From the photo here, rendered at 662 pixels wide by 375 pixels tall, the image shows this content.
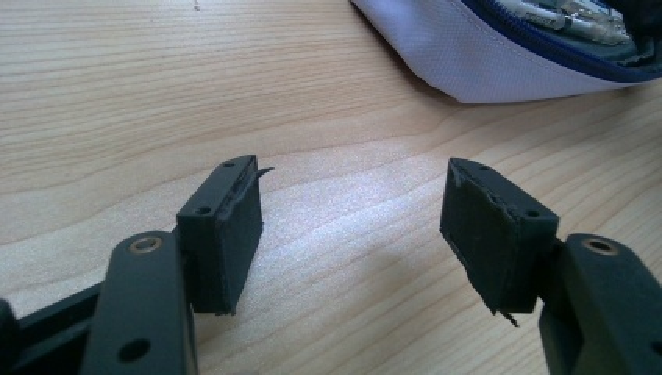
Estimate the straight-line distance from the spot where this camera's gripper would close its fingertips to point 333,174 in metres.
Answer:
0.016

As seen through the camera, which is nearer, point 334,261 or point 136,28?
point 334,261

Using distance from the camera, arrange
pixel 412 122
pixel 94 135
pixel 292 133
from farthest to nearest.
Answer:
pixel 412 122, pixel 292 133, pixel 94 135

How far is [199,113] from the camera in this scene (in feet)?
0.392

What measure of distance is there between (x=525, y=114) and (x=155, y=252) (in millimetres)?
183

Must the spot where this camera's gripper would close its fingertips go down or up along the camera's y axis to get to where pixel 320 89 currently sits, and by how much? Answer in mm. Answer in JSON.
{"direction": "up", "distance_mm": 36}

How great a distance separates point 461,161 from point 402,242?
41 mm

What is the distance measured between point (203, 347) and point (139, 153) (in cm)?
6.2

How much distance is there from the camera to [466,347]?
106 millimetres

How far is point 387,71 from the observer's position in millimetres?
161

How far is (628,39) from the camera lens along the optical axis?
235 millimetres

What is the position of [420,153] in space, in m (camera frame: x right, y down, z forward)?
(0.037, -0.014, 0.141)

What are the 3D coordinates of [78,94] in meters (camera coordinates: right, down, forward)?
(-0.083, -0.030, 0.110)

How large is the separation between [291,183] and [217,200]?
49mm

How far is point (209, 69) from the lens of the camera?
0.428 feet

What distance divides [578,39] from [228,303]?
10.62 inches

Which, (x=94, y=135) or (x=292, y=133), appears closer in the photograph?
(x=94, y=135)

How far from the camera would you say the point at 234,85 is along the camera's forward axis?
130 mm

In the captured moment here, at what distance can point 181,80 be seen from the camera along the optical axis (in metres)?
0.124

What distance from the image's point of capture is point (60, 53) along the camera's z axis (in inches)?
4.52

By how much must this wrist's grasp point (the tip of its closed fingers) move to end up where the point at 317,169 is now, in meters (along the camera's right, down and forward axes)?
(-0.010, -0.002, 0.015)

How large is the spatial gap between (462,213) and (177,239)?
2.53 inches

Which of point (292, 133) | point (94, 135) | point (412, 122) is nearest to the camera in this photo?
point (94, 135)

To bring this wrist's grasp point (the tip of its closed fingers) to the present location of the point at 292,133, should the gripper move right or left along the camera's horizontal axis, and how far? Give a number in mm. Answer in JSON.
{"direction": "left", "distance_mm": 19}

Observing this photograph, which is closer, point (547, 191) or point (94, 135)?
point (94, 135)

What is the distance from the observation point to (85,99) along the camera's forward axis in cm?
11.0

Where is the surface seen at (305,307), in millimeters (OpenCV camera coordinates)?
(-8, 35, 99)
